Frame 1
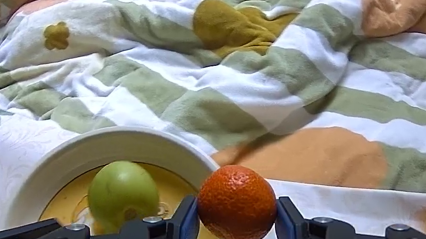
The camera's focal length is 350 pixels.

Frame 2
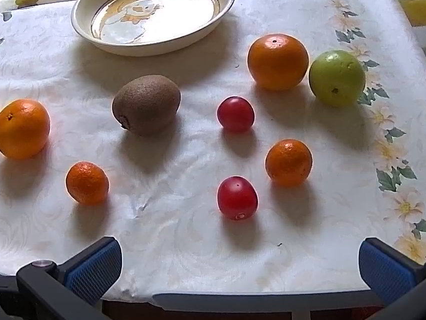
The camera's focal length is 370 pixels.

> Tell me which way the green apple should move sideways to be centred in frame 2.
left
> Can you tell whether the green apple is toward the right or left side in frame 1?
left
